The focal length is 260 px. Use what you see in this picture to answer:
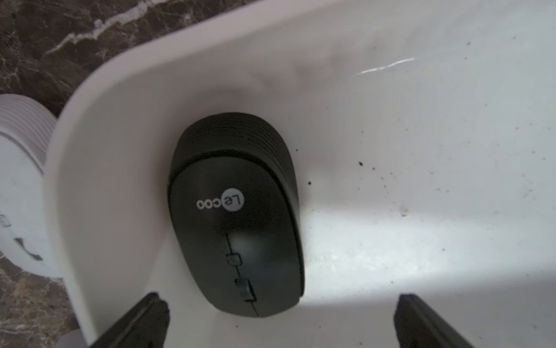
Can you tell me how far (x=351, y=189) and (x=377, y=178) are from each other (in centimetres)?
1.3

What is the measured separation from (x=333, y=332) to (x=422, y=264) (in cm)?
5.9

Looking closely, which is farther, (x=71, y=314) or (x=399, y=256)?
(x=71, y=314)

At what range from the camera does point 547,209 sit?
11.8cm

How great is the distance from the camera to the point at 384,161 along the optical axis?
0.122m

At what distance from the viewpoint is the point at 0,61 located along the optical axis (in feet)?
0.472

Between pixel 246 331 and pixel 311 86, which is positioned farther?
pixel 246 331

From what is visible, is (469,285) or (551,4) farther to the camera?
(469,285)

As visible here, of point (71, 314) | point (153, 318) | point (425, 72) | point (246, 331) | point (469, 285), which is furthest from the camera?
point (71, 314)

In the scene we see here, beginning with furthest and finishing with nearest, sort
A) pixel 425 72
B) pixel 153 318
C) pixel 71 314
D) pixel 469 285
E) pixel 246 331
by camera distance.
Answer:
1. pixel 71 314
2. pixel 246 331
3. pixel 469 285
4. pixel 425 72
5. pixel 153 318

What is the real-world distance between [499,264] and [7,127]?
0.241 metres

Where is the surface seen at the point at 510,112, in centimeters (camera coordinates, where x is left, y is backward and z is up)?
(-10.0, -11.0, 2.5)

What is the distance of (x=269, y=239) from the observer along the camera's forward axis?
11.2 centimetres

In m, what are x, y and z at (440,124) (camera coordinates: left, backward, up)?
(-0.072, -0.115, 0.021)

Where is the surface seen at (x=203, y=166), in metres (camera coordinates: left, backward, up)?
(0.030, -0.105, 0.003)

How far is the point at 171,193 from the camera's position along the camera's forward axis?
10.9 cm

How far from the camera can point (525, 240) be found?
0.402 feet

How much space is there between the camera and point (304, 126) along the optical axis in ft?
0.406

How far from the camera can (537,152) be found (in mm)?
112

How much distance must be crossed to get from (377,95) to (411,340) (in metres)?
0.090

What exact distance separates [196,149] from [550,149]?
0.150 metres

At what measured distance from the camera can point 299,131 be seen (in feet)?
0.409

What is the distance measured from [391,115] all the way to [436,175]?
1.34 inches
